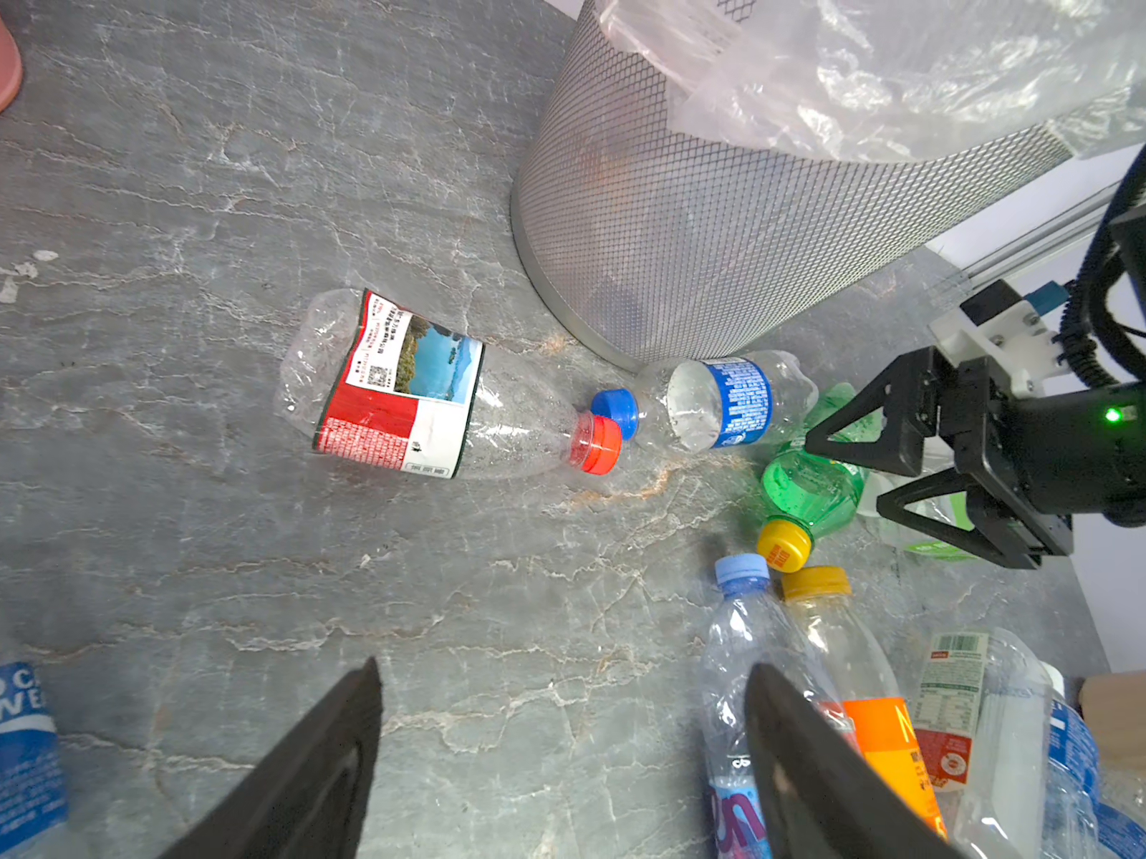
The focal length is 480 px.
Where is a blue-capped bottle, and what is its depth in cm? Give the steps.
Location: (692, 406)
Opposite edges: (702, 361), (708, 448)
Size in pixels = √((708 − 702)² + (448 − 361)²) = 87 px
Actual size ≈ 5.3 cm
Distance = focal length × actual size ÷ size in pixels = 480 × 5.3 ÷ 87 = 29.2 cm
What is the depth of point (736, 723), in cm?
25.9
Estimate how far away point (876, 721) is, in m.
0.270
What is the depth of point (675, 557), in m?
0.314
